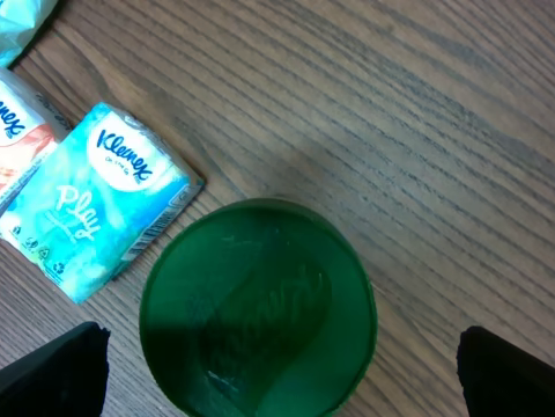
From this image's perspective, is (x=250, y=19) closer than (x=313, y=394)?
No

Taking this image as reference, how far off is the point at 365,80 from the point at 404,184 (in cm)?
5.4

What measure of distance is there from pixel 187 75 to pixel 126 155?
5.2 cm

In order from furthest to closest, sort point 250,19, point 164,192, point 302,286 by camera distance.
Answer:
point 250,19 > point 164,192 > point 302,286

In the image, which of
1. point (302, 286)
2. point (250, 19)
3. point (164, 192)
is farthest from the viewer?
point (250, 19)

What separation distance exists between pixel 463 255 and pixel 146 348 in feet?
0.489

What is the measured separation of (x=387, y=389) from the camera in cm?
18.5

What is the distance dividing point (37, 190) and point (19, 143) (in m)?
0.021

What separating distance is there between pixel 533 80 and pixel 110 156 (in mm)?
200

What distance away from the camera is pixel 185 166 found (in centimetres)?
17.1

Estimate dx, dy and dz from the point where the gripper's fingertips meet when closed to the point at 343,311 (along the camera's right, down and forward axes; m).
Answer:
(0.014, -0.007, 0.006)

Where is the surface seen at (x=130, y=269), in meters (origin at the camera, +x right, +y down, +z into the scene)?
(-0.074, 0.030, 0.191)

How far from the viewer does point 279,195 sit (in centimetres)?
18.4

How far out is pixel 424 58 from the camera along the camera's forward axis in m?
0.178

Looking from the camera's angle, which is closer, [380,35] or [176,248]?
[176,248]

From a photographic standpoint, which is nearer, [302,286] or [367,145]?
[302,286]

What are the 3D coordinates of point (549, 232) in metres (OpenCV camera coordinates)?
(0.133, 0.012, 0.177)

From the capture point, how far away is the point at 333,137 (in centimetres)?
18.2

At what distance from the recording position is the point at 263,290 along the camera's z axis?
0.101 m

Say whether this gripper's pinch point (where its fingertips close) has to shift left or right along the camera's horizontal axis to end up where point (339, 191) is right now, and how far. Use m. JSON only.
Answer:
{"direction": "right", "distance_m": 0.027}

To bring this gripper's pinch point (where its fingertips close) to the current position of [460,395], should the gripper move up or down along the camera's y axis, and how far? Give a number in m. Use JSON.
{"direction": "down", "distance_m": 0.059}

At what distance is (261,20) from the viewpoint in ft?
0.595

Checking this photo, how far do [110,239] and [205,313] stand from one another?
0.267 ft

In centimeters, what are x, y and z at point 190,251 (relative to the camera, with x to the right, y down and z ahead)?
(-2.3, 1.2, 10.2)

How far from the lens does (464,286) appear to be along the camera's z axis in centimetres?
18.1

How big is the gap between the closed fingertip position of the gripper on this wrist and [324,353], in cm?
1.2

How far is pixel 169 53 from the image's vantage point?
18.5 centimetres
